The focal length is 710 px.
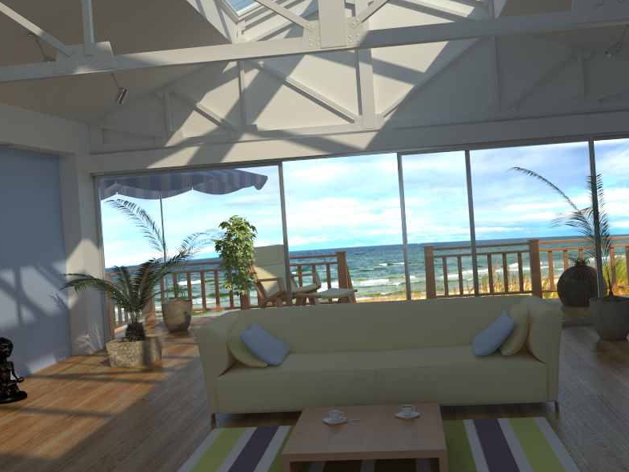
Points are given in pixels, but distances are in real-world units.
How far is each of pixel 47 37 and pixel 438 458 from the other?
3070 mm

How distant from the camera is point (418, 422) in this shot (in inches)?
151

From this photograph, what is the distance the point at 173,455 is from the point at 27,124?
3961 millimetres

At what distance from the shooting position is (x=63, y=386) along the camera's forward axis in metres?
6.33

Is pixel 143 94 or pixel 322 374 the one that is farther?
pixel 143 94

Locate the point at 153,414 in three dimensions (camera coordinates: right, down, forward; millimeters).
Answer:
(-1161, 1287, 5166)

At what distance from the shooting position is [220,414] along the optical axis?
5062mm

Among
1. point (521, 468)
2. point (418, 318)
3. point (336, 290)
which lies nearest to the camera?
point (521, 468)

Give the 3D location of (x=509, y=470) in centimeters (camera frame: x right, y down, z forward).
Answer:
(98, 118, 359)

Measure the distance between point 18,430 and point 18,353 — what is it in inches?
76.7

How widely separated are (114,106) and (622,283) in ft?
19.1

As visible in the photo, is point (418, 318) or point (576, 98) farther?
point (576, 98)

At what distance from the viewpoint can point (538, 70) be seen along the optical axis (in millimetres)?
7481

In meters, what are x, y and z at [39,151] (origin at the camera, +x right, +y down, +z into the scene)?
(-2.84, -0.87, 7.33)

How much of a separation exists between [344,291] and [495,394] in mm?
4077

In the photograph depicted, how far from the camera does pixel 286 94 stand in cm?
783

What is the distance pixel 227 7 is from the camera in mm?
7284

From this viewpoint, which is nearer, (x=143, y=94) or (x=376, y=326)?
(x=376, y=326)

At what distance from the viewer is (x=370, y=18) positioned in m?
7.68

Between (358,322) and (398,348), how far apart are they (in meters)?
0.35

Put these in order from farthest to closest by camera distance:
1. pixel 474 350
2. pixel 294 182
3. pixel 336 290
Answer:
1. pixel 294 182
2. pixel 336 290
3. pixel 474 350

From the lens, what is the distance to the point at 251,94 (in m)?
7.88

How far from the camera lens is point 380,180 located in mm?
14277
